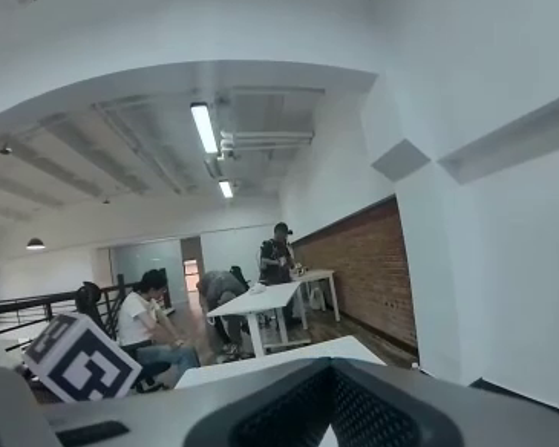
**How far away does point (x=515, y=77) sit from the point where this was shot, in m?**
The distance from the camera to point (x=515, y=77) is 0.491 metres.

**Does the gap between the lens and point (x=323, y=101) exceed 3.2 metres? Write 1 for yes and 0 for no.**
0

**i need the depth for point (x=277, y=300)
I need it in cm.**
Point (x=277, y=300) has a depth from the camera of 175.5 centimetres.

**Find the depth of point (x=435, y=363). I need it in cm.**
Relative to the camera, point (x=435, y=363) sits at a depth of 104.7 centimetres.

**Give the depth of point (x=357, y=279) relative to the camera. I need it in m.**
In this image, the depth of point (x=357, y=279) is roughly 2.383 metres.

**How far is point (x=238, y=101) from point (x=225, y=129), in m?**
Measured point to point, point (x=238, y=101) and point (x=225, y=129) are 0.579 metres apart.

